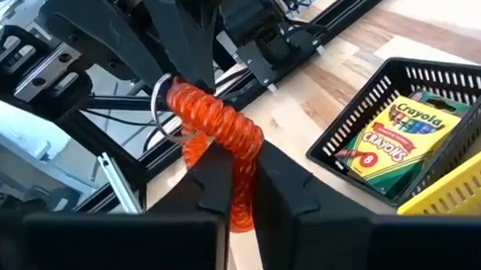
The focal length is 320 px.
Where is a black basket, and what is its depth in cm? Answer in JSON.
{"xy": [472, 83], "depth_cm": 29.6}
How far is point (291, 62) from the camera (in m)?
0.58
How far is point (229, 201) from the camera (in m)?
0.07
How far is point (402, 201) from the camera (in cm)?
24.9
